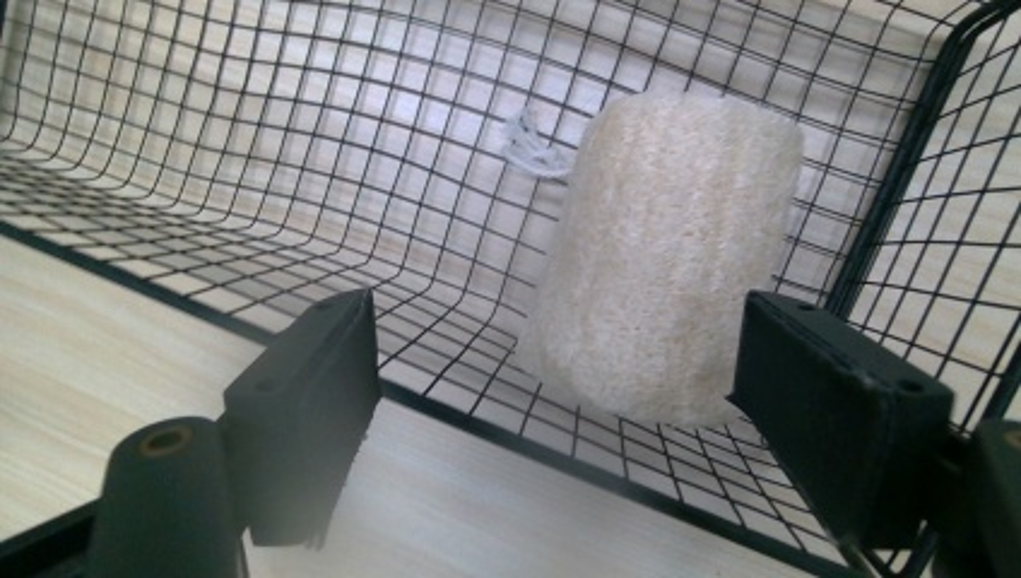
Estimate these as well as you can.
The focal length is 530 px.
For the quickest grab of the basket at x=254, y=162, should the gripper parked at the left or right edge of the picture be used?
left
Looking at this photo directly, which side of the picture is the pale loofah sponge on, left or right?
right
